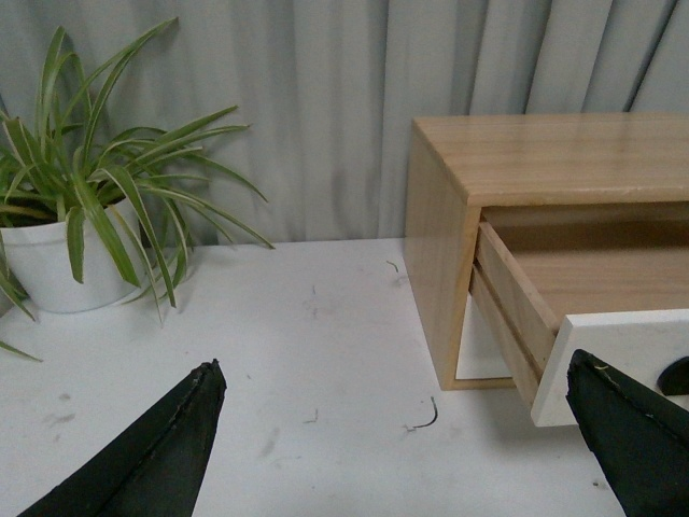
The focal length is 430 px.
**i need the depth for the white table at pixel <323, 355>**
47.5 centimetres

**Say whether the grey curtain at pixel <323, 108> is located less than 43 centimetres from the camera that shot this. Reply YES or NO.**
NO

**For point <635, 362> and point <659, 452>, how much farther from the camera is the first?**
14.7 centimetres

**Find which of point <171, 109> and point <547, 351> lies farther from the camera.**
point <171, 109>

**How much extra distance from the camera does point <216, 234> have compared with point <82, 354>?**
20.1 centimetres

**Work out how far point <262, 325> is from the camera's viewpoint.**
52.1 centimetres

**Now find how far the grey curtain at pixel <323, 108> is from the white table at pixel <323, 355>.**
32.9 centimetres

